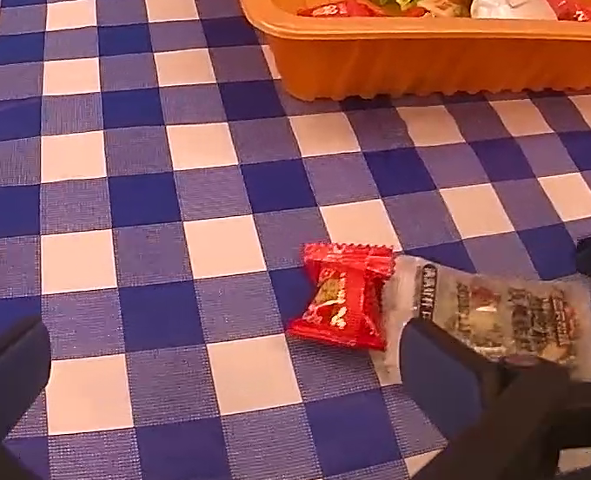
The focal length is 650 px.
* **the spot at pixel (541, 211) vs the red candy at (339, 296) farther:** spot at pixel (541, 211)
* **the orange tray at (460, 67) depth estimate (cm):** 29.9
